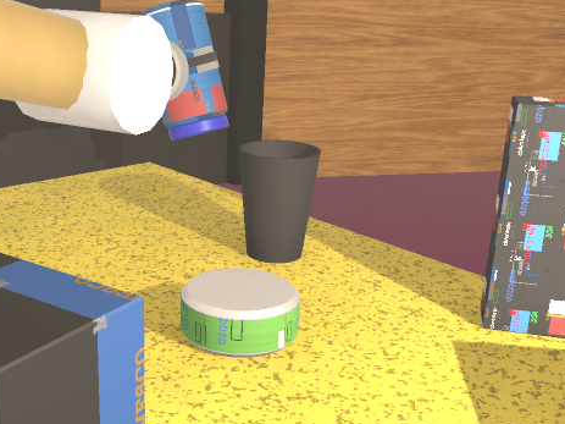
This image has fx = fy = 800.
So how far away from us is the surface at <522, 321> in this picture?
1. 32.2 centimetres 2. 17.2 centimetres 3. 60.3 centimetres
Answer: 3
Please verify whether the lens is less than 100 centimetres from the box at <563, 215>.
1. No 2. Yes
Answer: 2
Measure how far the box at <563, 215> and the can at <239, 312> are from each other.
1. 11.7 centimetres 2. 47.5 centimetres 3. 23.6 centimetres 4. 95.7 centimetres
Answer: 3
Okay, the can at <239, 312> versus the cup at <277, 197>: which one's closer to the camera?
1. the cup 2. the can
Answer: 2
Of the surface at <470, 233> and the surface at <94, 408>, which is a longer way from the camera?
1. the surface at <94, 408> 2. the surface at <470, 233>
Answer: 2
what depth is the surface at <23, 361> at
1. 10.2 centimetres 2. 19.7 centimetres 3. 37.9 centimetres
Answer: 2
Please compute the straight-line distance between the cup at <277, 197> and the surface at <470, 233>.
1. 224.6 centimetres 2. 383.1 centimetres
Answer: 1
